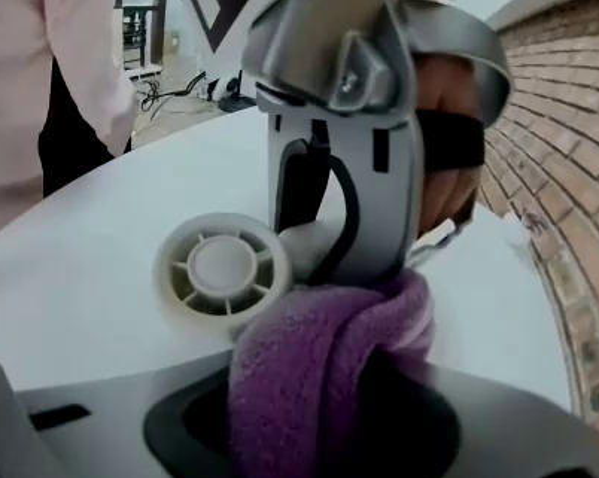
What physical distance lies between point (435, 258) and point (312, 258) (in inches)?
6.84

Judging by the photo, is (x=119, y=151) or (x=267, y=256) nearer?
(x=267, y=256)

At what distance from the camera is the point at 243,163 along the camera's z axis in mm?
240

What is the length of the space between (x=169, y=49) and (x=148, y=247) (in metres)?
4.760

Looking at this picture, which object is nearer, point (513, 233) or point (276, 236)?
point (276, 236)

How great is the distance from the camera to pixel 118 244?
0.136 metres

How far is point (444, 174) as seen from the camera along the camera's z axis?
75 mm

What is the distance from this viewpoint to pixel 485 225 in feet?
1.040

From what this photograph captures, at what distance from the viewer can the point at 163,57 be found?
2925 millimetres

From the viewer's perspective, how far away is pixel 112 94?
20.6 cm

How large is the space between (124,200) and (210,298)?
0.135 meters

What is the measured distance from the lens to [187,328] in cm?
9.5

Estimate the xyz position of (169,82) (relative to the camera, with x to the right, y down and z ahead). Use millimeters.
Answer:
(-1863, -2208, 2535)

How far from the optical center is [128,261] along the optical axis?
5.18 inches

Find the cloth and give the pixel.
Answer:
(327, 370)

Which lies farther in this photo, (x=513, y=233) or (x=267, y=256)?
(x=513, y=233)

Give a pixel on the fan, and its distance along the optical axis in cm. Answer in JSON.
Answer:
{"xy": [222, 274], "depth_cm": 10.9}

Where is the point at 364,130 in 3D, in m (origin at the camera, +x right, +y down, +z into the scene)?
(0.020, -0.033, 0.063)

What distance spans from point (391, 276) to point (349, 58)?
72mm
